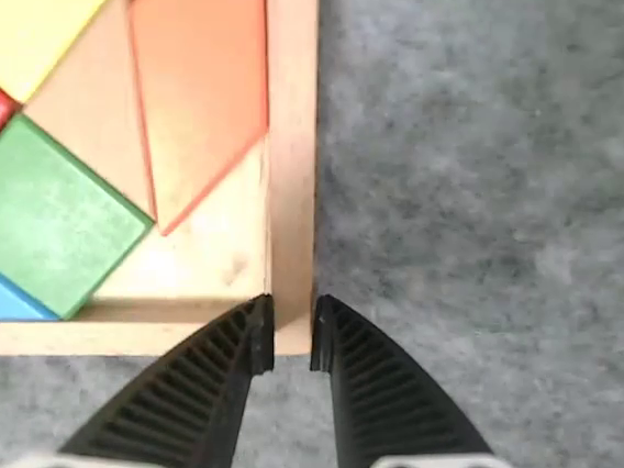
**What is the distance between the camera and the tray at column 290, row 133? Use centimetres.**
That's 10.8 cm.

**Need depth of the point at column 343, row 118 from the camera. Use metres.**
Depth: 0.113 m.

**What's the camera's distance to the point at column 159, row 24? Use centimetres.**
Around 10.5 cm.

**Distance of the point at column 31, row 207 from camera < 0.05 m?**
no

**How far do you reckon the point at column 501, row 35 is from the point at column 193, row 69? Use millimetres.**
66 mm or so.

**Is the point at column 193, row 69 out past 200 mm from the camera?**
no

